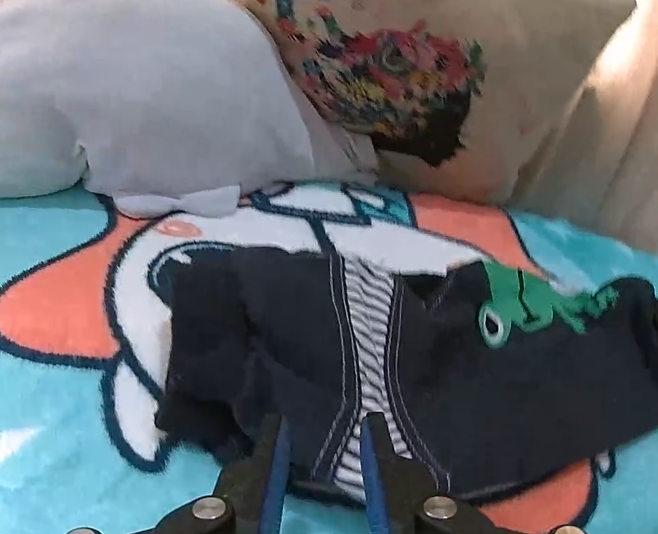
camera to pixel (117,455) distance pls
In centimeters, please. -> about 16.1 cm
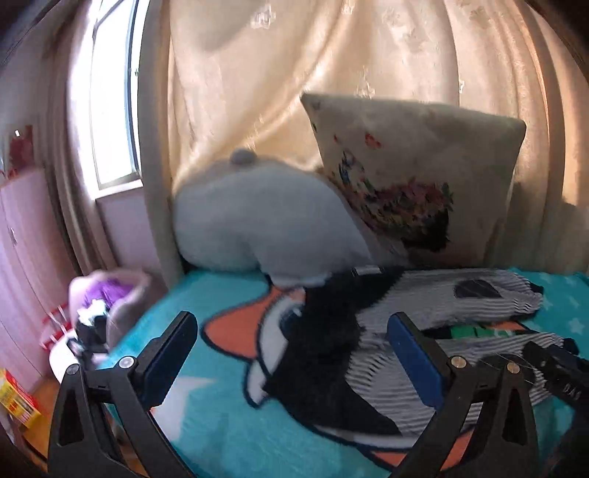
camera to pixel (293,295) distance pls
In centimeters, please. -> about 36.4 cm
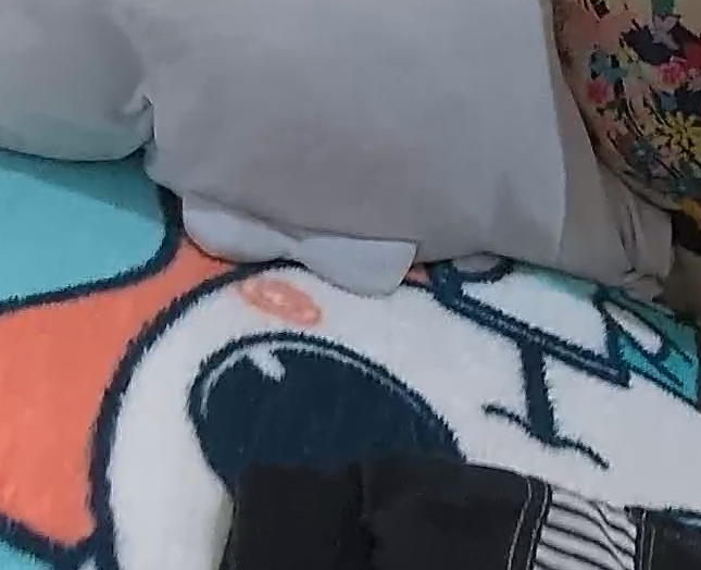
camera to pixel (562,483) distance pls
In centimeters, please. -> about 23.7 cm
